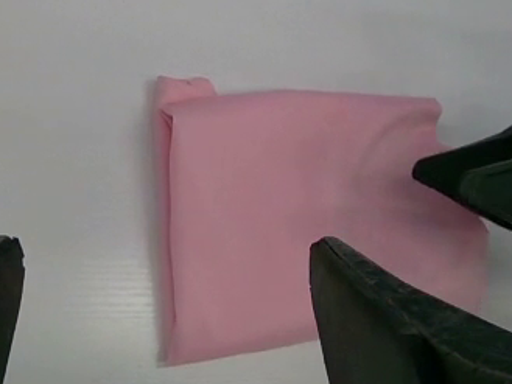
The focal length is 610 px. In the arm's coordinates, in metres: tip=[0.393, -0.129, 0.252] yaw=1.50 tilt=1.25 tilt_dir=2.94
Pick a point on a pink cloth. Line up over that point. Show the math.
Pink cloth: at (271, 171)
Where the gripper would land: (32, 330)
Offset right in the image ≈ 0.149 m
Offset up in the image ≈ 0.110 m
Image right, in the arm's axes = (cos(yaw), sin(yaw)) = (cos(1.50), sin(1.50)) = (0.071, 0.997)
Image up, in the arm's axes = (-sin(yaw), cos(yaw)) = (-0.997, 0.071)
Move = offset right · image right + offset up · image up = 0.149 · (0.071, 0.997) + 0.110 · (-0.997, 0.071) = (-0.099, 0.156) m
Goal = tip + move = (0.393, -0.129) + (-0.099, 0.156) = (0.294, 0.027) m
Length of the move = √((-0.099)² + 0.156²) = 0.185 m
Lined up to begin with (within 0.02 m)? 0.185 ≥ 0.02, so no
